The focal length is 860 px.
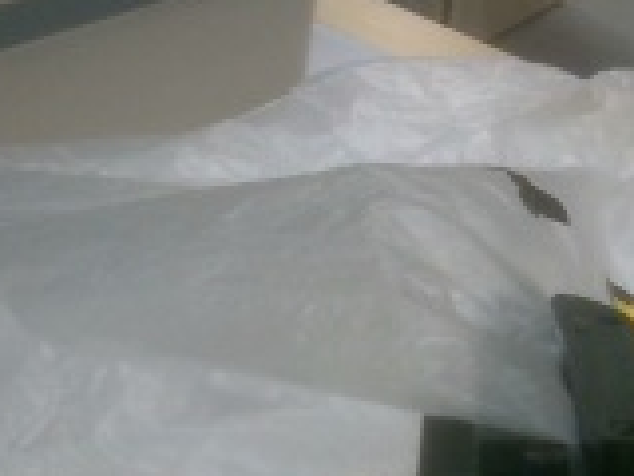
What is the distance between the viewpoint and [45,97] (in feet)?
1.072

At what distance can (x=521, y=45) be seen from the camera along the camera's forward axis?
2.028m

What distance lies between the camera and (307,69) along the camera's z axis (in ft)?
1.419

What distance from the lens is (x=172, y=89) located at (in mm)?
369

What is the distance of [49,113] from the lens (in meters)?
0.332

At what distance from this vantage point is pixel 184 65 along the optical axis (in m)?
0.366

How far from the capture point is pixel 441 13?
1875 millimetres
